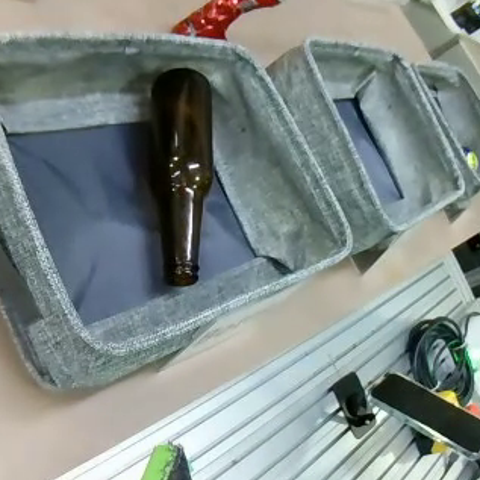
Query: How wide does the hand have to open to take the brown bottle seen at (179,174)? A rough figure will do. Say it as you would aloud.
Result: forty-seven millimetres
Query: If I'm looking through this camera, how far away is the Bottle basket seen at (17,220)? A rough figure will do. Say it as you would aloud.
Result: two hundred eighty-seven millimetres
